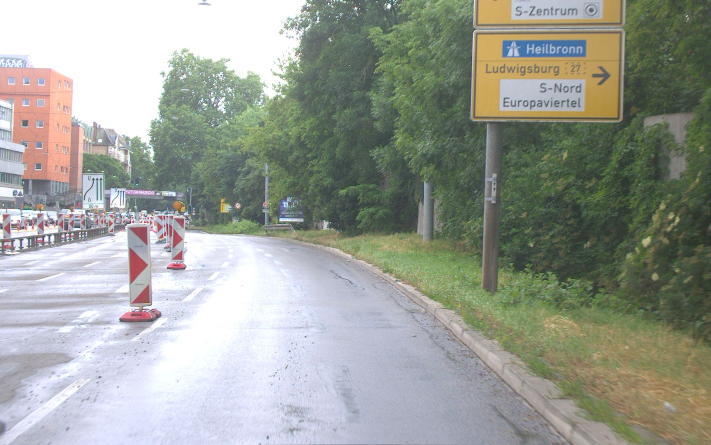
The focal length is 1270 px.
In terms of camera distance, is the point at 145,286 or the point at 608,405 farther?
the point at 145,286

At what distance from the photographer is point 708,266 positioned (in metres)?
15.5

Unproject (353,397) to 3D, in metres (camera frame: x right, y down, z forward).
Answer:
(0.00, 1.42, 10.13)

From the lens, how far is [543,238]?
86.0ft

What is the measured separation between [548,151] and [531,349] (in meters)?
18.7

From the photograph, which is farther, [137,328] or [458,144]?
[458,144]

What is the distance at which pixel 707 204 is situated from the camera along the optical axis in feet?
52.6

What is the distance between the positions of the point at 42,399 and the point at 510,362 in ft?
13.7

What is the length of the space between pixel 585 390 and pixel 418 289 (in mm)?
13301

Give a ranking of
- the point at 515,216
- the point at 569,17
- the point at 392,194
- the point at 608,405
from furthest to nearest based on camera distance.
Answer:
1. the point at 392,194
2. the point at 515,216
3. the point at 569,17
4. the point at 608,405

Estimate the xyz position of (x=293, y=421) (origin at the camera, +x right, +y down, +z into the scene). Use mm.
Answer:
(-416, 1407, 8833)

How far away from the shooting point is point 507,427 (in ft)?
28.8

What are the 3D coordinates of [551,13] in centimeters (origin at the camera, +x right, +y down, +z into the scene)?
(303, -309, 1936)

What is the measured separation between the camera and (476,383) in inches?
423

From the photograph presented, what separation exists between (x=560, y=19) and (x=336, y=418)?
38.2 ft

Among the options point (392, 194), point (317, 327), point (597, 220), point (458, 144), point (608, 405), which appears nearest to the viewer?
point (608, 405)

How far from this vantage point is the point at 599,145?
1032 inches

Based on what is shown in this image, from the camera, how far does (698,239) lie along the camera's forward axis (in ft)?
52.7

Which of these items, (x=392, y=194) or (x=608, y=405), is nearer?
(x=608, y=405)

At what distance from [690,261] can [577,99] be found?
3.85m

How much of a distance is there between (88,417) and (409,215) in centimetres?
4177

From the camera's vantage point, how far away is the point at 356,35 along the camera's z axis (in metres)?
51.1

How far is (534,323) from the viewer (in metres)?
14.4
